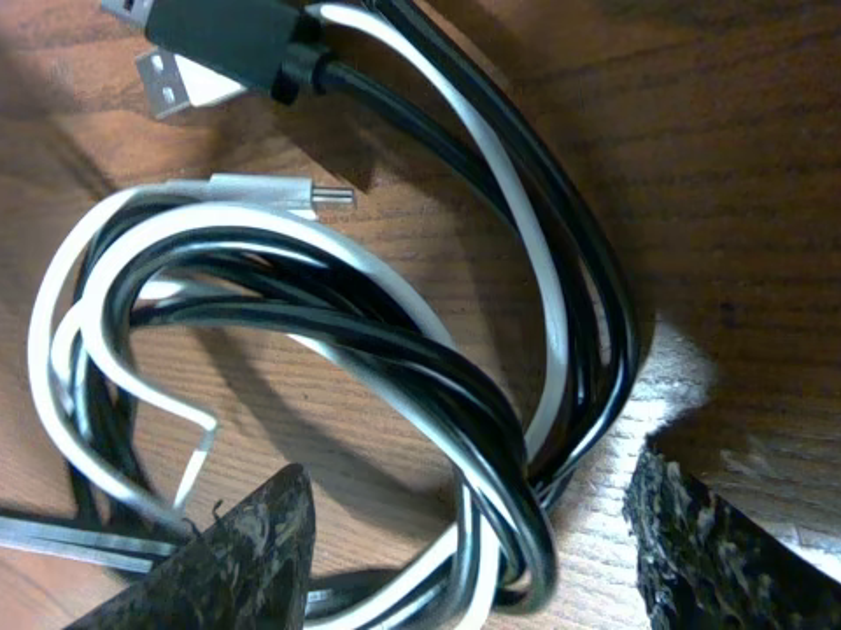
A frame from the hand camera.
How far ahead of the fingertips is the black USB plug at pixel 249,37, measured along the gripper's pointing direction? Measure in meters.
0.029 meters
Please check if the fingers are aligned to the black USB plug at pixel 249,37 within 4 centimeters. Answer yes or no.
no
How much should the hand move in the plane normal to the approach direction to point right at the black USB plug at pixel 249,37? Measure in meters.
0.034 meters to the left, 0.074 meters up
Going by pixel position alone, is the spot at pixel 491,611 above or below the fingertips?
below
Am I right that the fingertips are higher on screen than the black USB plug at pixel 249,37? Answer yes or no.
no
